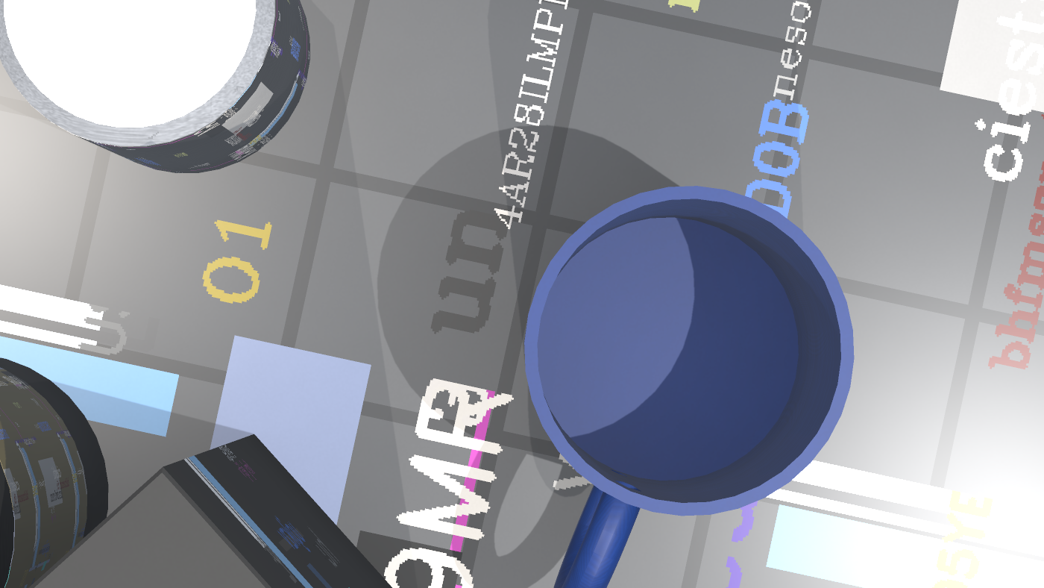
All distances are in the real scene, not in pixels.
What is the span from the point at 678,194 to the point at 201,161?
5.42 inches

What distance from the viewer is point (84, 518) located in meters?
0.77

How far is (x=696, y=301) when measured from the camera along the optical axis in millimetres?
808

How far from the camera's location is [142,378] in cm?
81.2

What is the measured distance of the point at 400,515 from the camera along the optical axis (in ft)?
2.66

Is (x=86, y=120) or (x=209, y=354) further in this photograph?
(x=209, y=354)

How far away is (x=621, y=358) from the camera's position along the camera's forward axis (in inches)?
31.80

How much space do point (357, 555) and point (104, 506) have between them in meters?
0.07

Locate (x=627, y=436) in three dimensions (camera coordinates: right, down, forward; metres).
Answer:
(0.028, 0.038, 0.807)

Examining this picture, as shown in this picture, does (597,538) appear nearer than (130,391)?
Yes

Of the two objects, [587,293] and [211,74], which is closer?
[211,74]

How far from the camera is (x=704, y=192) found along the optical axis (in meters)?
0.70

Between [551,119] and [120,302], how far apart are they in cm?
12.6

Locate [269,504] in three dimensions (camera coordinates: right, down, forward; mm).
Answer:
(-60, 50, 715)

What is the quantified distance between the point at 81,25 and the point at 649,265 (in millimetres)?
186

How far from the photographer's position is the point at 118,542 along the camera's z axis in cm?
60.4

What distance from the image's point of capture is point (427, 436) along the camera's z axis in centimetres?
81.2
